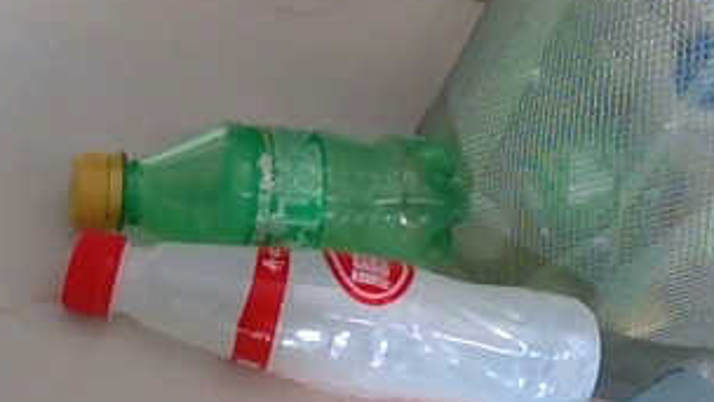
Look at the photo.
1. If the robot turns its camera a little to the left, does the green bottle located at (238,184) move toward the middle of the view? Answer in JSON.
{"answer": "yes"}
2. Moving rightward in the image from the yellowish cap located at (97,179), is the gripper heading toward or away from the green bottle located at (238,184)? Answer in JSON.
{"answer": "toward"}
3. Where would you grab the yellowish cap located at (97,179), its left or right side, to pull it in toward the middle of the image? Answer in JSON.
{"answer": "right"}
4. Facing the camera, which way do I nudge the red cap located at (88,295) so it gets nearer the white red-capped bottle located at (332,320), my left or right? Answer in JSON.
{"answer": "left"}
5. Suppose the image is cut in two down the middle and only the right piece is saved. Is the red cap located at (88,295) in the saved piece? Answer in JSON.
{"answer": "no"}
